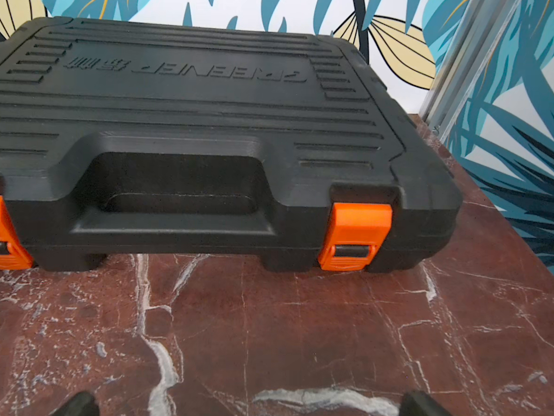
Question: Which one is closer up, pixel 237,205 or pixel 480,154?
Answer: pixel 237,205

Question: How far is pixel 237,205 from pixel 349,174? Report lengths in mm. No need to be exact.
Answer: 76 millimeters

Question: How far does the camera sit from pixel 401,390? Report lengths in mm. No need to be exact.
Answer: 191 millimeters

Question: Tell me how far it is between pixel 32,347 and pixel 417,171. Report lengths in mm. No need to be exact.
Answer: 258 millimeters

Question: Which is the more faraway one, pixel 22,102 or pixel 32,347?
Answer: pixel 22,102

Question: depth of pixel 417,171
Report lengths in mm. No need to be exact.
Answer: 213 millimeters

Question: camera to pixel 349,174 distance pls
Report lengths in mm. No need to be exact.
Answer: 201 millimeters

